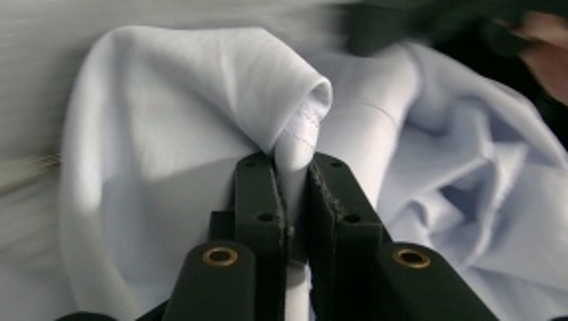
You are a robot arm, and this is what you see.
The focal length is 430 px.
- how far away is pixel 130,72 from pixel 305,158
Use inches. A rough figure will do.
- 2in
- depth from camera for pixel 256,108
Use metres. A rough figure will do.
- 0.10m
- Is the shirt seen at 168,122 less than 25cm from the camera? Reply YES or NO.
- YES
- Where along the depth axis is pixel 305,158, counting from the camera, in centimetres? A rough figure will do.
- 10cm
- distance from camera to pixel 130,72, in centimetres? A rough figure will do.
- 11cm
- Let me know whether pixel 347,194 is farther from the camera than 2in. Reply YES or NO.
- YES
